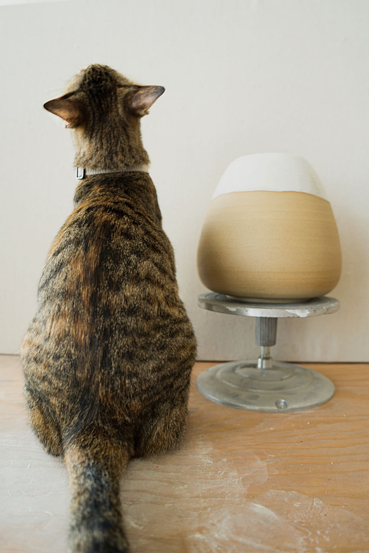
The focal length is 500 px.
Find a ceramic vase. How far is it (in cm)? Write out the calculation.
Position in the image: (269, 232)
Edges: (264, 154), (275, 300)
Size in pixels = √((275 - 264)² + (300 - 154)²) = 146 px
True size ≈ 18.7 cm
Depth = focal length × true size / size in pixels = 500 × 18.7 / 146 = 64.0 cm
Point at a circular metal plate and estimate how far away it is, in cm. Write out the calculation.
Position in the image: (266, 307)
Edges: (197, 304), (338, 308)
Size in pixels = √((338 - 197)² + (308 - 304)²) = 141 px
True size ≈ 17.9 cm
Depth = focal length × true size / size in pixels = 500 × 17.9 / 141 = 63.5 cm
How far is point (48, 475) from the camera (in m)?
0.51
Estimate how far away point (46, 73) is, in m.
0.83
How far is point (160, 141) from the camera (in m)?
0.82
